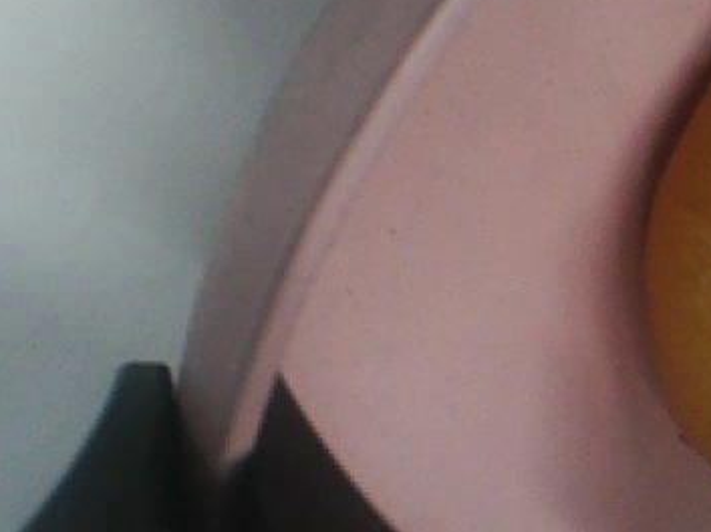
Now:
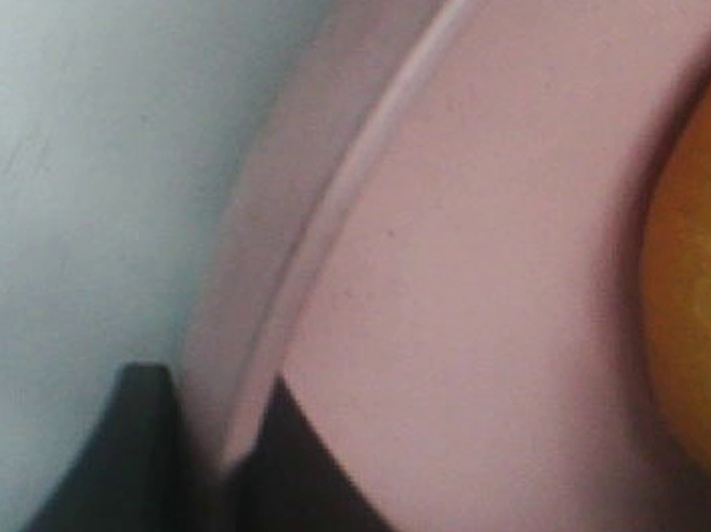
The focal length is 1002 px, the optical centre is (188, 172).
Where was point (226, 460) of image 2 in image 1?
on the gripper
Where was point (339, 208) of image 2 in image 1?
moved
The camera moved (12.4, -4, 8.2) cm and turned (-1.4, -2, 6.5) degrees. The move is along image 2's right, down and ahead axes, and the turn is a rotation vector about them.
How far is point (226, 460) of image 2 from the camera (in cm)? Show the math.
In image 1: it moves with the camera, so can't triangulate
Estimated depth ≈ 9.4 cm
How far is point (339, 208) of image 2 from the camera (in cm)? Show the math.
In image 1: it moved, so can't triangulate
Estimated depth ≈ 8.1 cm
